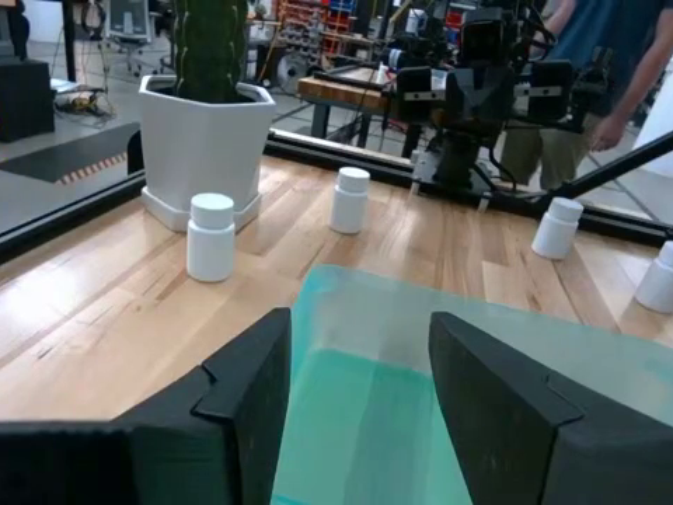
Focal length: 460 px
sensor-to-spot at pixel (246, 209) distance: 50.8cm
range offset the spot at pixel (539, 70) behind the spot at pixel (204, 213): 11.5cm
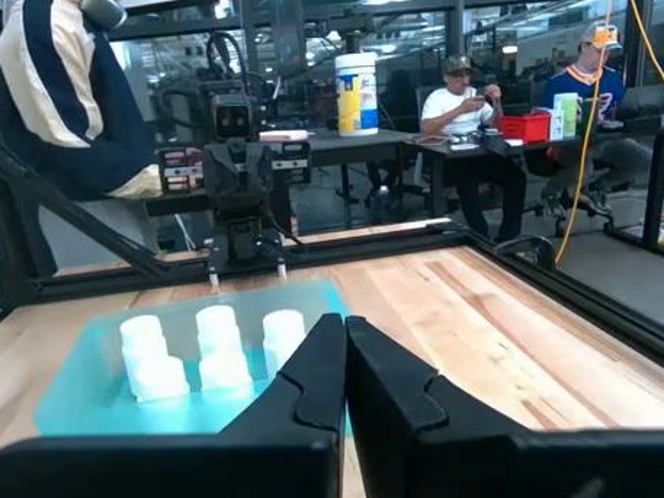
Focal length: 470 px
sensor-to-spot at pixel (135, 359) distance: 41.9cm
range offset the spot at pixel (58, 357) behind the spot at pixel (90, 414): 20.5cm
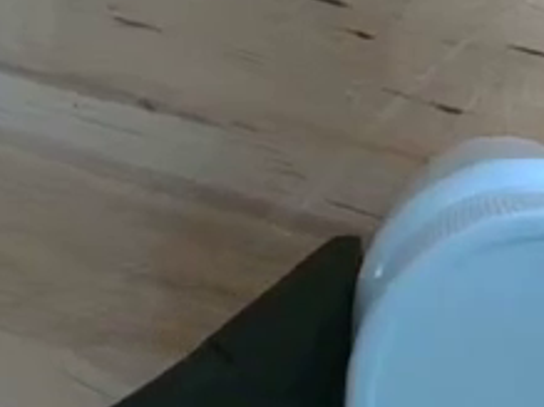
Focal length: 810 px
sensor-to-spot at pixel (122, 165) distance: 14.7cm
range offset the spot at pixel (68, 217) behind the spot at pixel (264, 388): 8.1cm
